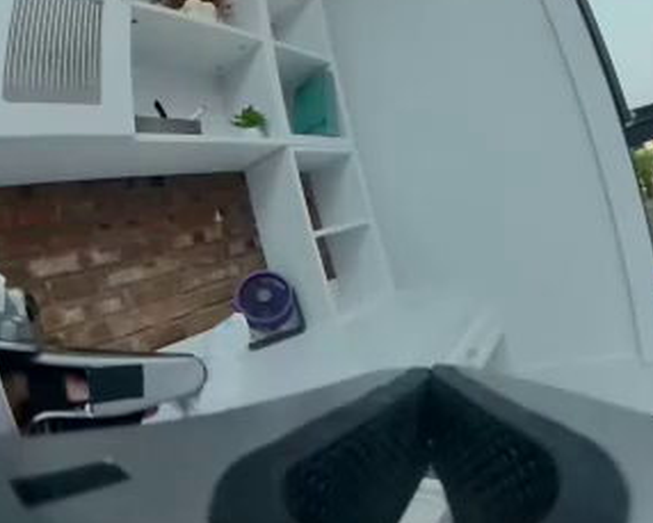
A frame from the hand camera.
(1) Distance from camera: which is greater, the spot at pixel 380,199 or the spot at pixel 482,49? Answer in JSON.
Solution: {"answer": "spot at pixel 380,199"}
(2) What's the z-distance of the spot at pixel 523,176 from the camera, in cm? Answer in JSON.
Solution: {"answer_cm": 89.2}
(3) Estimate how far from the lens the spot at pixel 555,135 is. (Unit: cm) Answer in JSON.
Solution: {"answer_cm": 79.6}
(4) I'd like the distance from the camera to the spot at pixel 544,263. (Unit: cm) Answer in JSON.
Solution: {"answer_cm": 92.0}
